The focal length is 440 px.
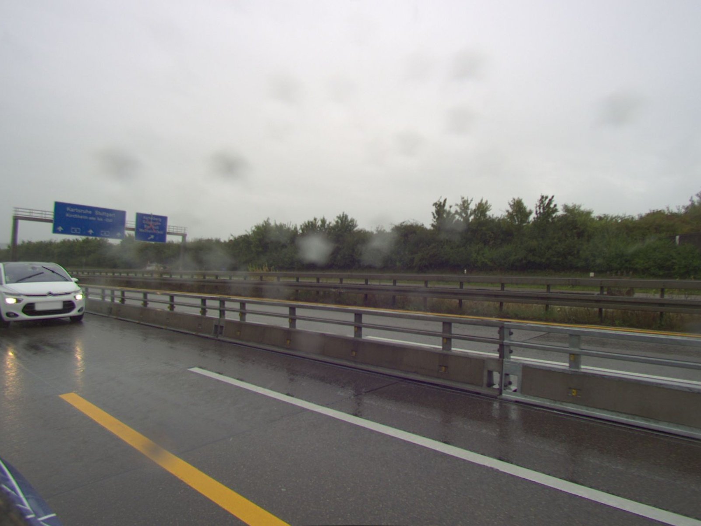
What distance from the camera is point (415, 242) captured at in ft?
147

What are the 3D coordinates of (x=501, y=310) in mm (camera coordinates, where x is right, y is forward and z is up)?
(4451, 12800, -1378)

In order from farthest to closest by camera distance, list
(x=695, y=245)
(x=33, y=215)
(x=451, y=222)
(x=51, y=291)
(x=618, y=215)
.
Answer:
1. (x=33, y=215)
2. (x=451, y=222)
3. (x=618, y=215)
4. (x=695, y=245)
5. (x=51, y=291)

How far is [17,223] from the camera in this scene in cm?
5673

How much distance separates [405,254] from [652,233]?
21372mm

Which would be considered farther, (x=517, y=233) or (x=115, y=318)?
(x=517, y=233)

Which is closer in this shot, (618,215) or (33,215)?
(618,215)

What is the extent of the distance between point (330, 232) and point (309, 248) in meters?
3.50

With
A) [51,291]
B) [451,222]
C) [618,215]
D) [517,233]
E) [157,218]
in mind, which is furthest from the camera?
[157,218]

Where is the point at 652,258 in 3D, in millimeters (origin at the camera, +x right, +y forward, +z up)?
(21513, 30813, 313)

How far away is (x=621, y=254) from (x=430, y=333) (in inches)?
1148

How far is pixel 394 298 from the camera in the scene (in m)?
15.5

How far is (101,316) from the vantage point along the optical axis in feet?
44.1

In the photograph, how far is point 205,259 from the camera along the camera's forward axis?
2799 inches

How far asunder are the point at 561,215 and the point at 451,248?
10.2 meters

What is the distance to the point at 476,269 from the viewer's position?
1594 inches

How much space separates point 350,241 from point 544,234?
20904 millimetres

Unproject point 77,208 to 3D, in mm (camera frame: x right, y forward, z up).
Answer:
(-37945, 61519, 7307)

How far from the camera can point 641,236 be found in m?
33.7

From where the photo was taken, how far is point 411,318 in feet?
40.9

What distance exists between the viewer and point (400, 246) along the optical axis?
47.1 meters

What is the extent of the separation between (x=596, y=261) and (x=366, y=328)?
29.6m
